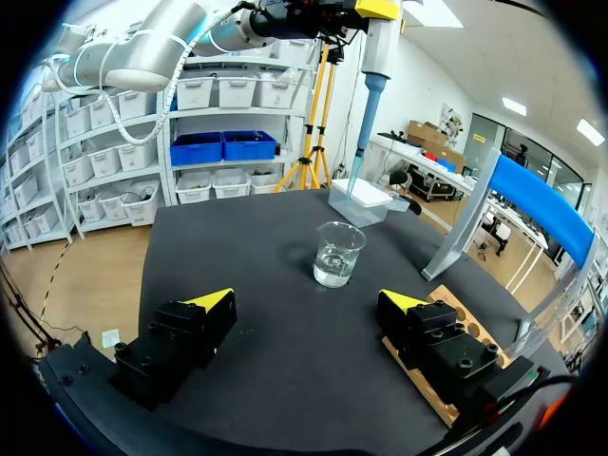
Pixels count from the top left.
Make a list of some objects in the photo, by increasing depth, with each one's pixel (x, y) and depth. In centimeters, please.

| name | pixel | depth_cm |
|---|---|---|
| glass beaker | [341, 243] | 27.6 |
| white storage bin | [193, 92] | 100.4 |
| white storage bin | [234, 91] | 112.1 |
| white storage bin | [139, 212] | 115.9 |
| blue plastic bin | [198, 148] | 124.2 |
| blue plastic bin | [238, 145] | 137.5 |
| white storage bin | [191, 187] | 164.0 |
| white storage bin | [225, 182] | 179.1 |
| white storage bin | [265, 183] | 192.4 |

